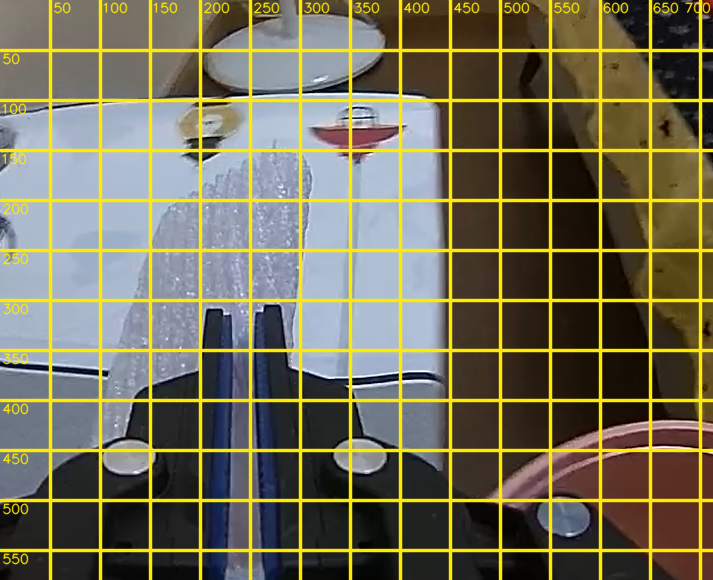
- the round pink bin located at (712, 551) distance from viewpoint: 13.7 in
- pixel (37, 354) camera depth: 15.3 in
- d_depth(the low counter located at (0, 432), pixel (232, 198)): 6.1 in
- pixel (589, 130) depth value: 28.9 in
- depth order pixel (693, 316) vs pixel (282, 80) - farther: pixel (282, 80)
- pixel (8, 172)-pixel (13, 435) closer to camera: pixel (13, 435)
